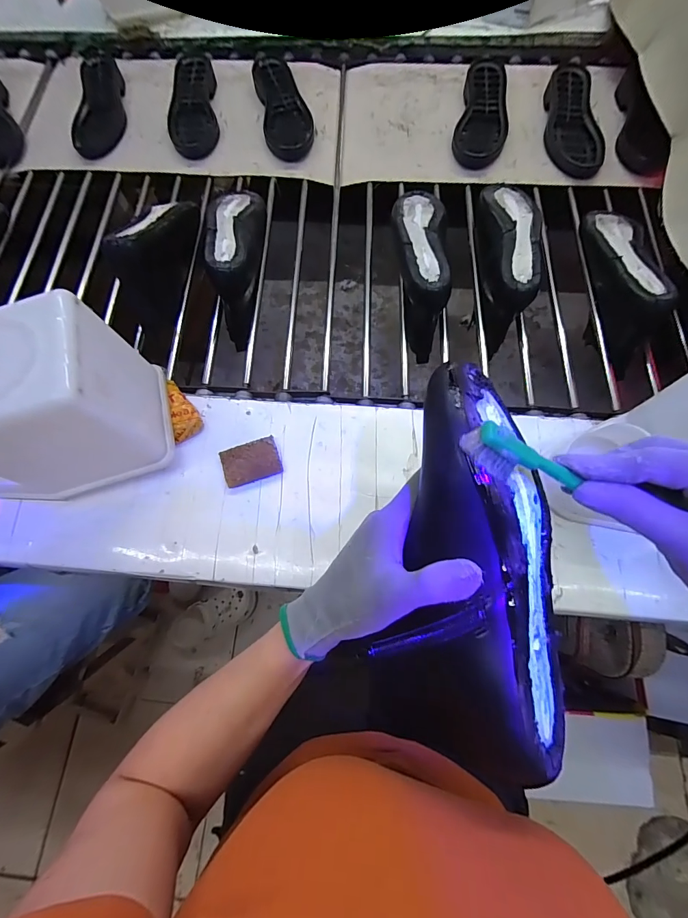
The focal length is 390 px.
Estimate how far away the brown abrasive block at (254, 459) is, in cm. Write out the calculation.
Edge pixels: (223, 472), (279, 454)
Actual span ≈ 7.4 cm
Apparent span = √((279 - 223)² + (472 - 454)²) = 59 px
Distance from the camera = focal length · actual span / apparent span = 390 · 7.4 / 59 = 48.9 cm
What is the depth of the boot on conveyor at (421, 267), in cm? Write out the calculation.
Edge pixels: (411, 191), (425, 364)
Actual span ≈ 27.2 cm
Apparent span = √((425 - 411)² + (364 - 191)²) = 174 px
Distance from the camera = focal length · actual span / apparent span = 390 · 27.2 / 174 = 61.0 cm
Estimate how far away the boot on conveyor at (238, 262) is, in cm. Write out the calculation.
Edge pixels: (250, 191), (238, 352)
Actual span ≈ 25.0 cm
Apparent span = √((250 - 238)² + (352 - 191)²) = 161 px
Distance from the camera = focal length · actual span / apparent span = 390 · 25.0 / 161 = 60.6 cm
